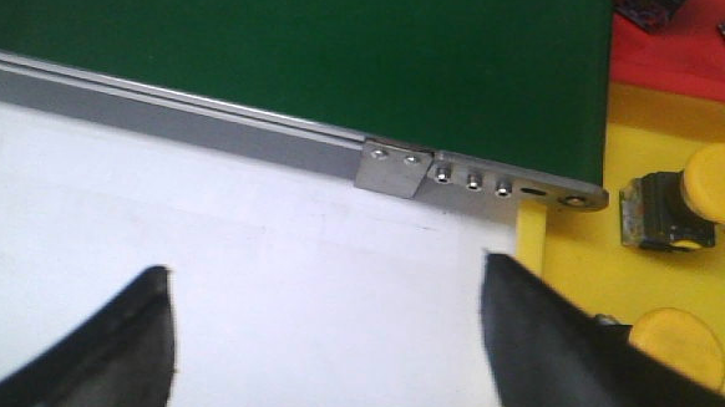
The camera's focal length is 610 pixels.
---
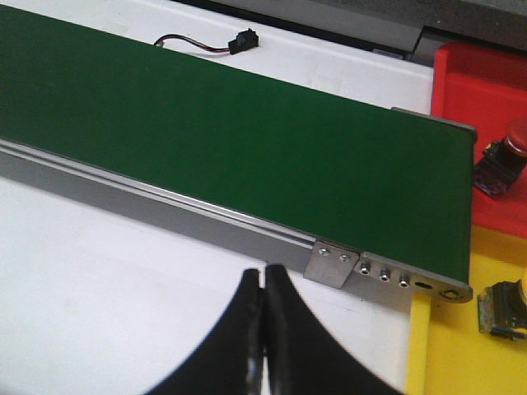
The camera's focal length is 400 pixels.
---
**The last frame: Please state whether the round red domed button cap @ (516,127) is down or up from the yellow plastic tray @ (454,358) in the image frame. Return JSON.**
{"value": "up"}

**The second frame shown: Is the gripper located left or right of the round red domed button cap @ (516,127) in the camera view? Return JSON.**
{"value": "left"}

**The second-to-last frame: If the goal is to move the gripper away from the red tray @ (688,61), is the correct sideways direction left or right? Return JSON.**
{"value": "left"}

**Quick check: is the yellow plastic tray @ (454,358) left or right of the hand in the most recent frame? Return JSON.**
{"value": "right"}

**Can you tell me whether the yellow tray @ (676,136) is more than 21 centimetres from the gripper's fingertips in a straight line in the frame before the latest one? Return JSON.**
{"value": true}

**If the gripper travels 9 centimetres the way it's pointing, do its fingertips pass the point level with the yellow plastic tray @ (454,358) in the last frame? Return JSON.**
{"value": false}

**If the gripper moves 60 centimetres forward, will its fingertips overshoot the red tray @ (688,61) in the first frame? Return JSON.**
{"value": true}

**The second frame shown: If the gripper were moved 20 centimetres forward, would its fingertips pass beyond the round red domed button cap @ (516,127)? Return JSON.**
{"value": false}

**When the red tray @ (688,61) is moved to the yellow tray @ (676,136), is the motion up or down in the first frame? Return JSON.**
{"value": "down"}

